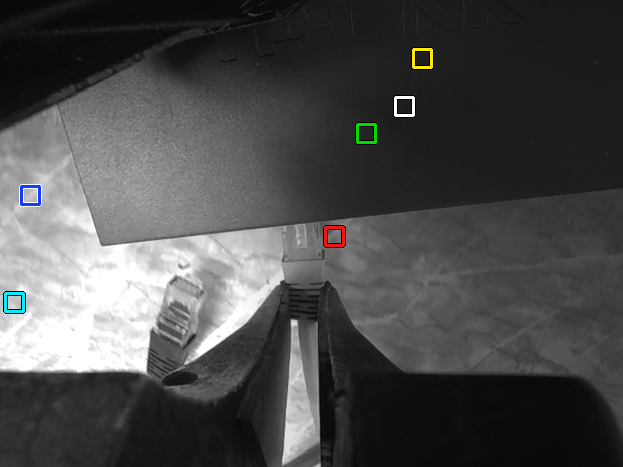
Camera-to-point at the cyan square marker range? The camera is separated from the point at the cyan square marker by 6.6 inches.
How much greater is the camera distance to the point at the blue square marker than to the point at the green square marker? The additional distance from the camera to the point at the blue square marker, beyond the point at the green square marker, is 1.5 inches.
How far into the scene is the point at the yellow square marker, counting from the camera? The point at the yellow square marker is at a depth of 4.3 inches.
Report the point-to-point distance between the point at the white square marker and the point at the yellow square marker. distance from the point at the white square marker to the point at the yellow square marker is roughly 0.5 inches
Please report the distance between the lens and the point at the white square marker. The point at the white square marker lies at roughly 4.4 inches from the camera.
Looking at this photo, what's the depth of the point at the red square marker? From the lens, the point at the red square marker is about 6.0 inches away.
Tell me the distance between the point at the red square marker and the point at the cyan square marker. The real-world distance between the point at the red square marker and the point at the cyan square marker is approximately 4.8 inches.
